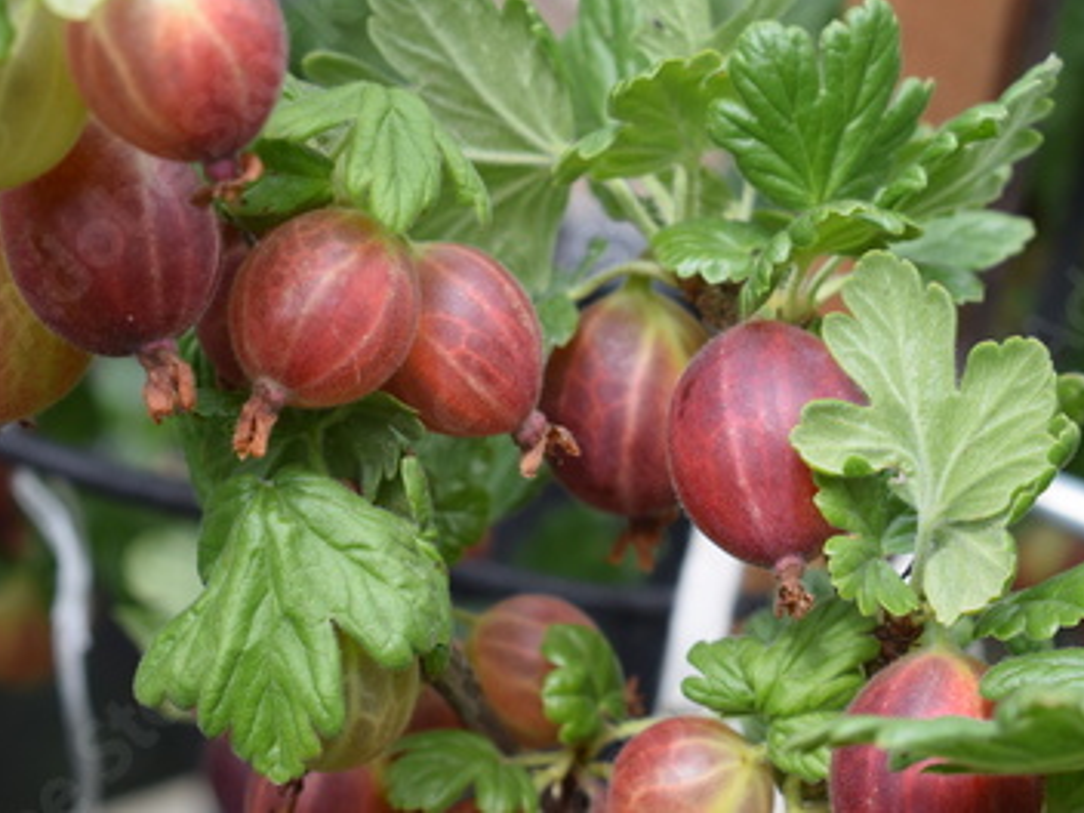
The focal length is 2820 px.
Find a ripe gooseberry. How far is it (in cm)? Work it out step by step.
Location: (115, 257)
Opposite edges: (66, 158), (192, 404)
Span in the image = √((192 − 66)² + (404 − 158)²) = 276 px
Real span ≈ 2.5 cm
Depth = focal length × real span / span in the image = 2820 × 2.5 / 276 = 25.5 cm
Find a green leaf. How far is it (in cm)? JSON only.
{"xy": [1039, 737], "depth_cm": 23.2}
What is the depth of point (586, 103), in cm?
32.2
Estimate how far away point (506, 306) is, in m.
0.276
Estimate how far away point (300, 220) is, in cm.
26.7
